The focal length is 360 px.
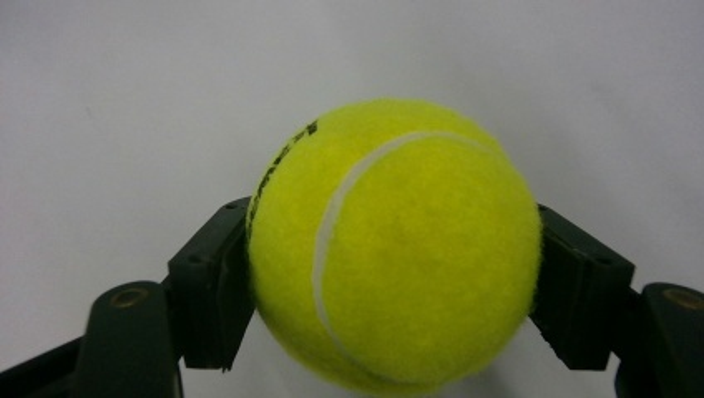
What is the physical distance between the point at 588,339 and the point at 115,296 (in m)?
0.089

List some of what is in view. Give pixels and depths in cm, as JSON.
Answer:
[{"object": "tennis ball", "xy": [396, 249], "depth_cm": 6.0}]

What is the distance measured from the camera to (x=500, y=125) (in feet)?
0.419

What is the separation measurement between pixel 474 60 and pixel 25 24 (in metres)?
0.181

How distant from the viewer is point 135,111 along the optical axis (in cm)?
13.8

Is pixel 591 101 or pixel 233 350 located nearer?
pixel 233 350

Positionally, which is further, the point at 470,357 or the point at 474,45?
the point at 474,45

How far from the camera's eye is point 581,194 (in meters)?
0.122

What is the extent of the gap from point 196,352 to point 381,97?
101 mm

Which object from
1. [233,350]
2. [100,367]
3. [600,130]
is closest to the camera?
[100,367]

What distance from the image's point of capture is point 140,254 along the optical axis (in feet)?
0.419

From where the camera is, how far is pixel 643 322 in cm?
6.2

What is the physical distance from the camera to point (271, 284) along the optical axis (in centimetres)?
6.9

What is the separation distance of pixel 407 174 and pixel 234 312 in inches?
1.79

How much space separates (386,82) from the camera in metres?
0.133

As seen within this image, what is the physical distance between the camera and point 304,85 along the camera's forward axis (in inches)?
5.32

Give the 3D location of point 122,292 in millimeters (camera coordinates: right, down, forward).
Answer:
(-41, 17, 64)

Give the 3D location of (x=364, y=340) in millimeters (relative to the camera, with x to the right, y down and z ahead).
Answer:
(2, 25, 62)
